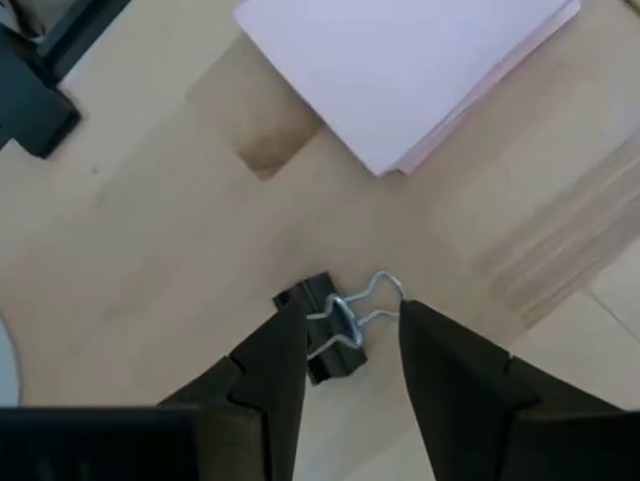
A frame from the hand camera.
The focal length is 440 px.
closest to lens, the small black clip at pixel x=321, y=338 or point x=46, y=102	the small black clip at pixel x=321, y=338
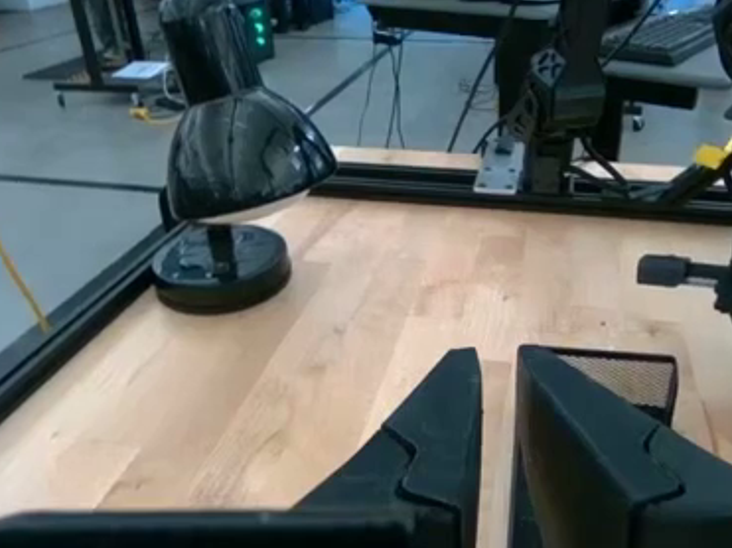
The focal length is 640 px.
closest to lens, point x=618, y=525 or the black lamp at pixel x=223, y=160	point x=618, y=525
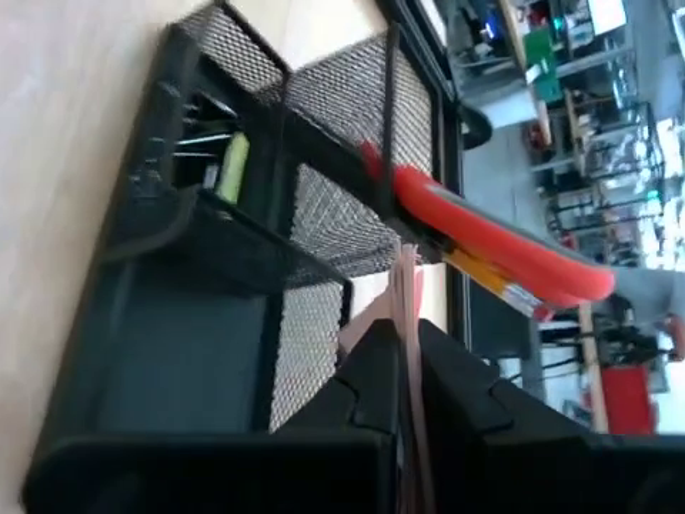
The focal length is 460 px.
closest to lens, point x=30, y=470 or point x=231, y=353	point x=30, y=470
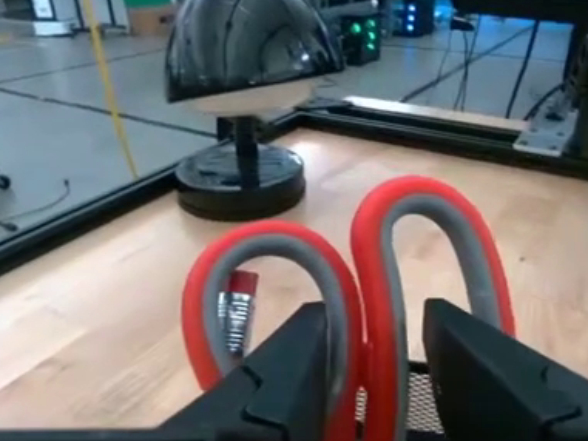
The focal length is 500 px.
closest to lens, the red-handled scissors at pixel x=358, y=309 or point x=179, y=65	the red-handled scissors at pixel x=358, y=309
